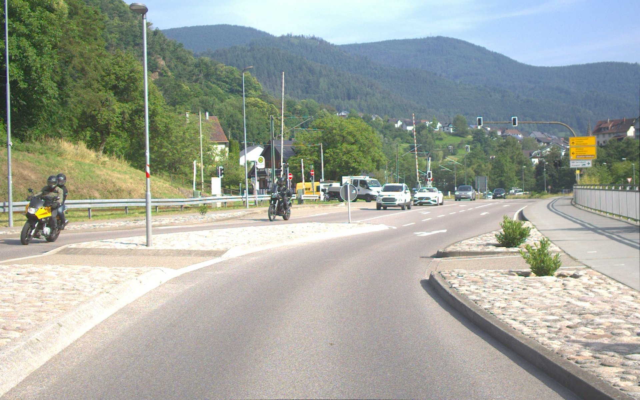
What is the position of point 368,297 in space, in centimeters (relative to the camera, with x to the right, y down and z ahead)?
(73, 147, 1668)

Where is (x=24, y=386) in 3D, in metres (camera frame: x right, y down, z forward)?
(-2.17, 1.40, 8.43)

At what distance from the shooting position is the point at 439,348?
35.0 ft

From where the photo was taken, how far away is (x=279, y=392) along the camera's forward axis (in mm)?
8216

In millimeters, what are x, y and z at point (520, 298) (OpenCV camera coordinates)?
(2582, 1300, 14531)

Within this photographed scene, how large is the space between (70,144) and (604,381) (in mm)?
73411

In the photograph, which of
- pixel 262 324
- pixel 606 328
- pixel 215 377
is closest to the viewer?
pixel 215 377

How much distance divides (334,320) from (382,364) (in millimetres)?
3678

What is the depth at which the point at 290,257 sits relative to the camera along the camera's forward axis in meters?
27.6

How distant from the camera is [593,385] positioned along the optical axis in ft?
25.7

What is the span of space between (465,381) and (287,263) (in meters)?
17.1

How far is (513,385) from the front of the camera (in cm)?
856

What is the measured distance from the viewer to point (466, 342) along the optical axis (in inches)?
445

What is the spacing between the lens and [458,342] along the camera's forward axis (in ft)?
37.2

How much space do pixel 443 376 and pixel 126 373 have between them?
8.27 feet

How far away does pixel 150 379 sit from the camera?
29.1 ft

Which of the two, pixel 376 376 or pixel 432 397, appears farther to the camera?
pixel 376 376

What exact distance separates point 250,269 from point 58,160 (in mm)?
51465

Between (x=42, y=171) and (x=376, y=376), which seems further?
(x=42, y=171)

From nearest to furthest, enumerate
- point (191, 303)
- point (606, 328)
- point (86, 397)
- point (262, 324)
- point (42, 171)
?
point (86, 397) < point (606, 328) < point (262, 324) < point (191, 303) < point (42, 171)

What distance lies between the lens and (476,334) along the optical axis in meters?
11.9

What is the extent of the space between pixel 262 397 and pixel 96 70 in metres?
69.7

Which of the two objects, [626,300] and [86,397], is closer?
[86,397]
